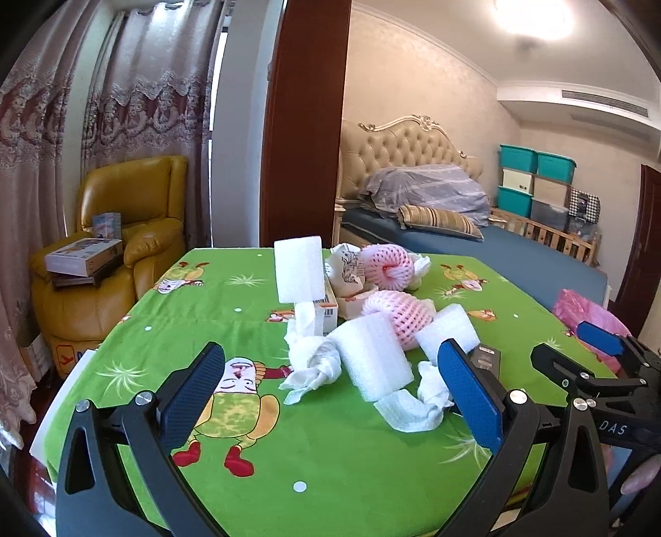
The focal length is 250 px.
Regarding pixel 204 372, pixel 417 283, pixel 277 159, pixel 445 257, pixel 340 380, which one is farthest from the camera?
pixel 277 159

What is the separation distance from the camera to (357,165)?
2044mm

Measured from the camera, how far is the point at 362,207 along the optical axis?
210.4 centimetres

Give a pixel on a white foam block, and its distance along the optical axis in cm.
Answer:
(374, 355), 23.7 cm

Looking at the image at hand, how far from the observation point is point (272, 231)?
2.888ft

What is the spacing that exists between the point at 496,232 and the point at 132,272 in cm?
256.2

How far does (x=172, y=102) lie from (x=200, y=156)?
0.519 metres

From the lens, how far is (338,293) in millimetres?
366

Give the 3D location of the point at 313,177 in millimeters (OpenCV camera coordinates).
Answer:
(-68, -340, 862)

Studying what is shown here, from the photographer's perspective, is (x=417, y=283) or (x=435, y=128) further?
(x=435, y=128)

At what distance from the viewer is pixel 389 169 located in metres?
1.818

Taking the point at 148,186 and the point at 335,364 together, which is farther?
the point at 148,186

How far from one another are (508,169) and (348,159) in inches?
101.57

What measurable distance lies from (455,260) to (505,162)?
3.440 meters

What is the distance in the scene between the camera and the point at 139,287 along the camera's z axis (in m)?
0.819

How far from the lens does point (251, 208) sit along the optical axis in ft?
5.070

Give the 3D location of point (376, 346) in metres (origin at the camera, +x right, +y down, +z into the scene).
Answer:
(0.044, 0.073, 0.243)

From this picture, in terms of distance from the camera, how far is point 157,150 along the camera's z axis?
135.4 centimetres
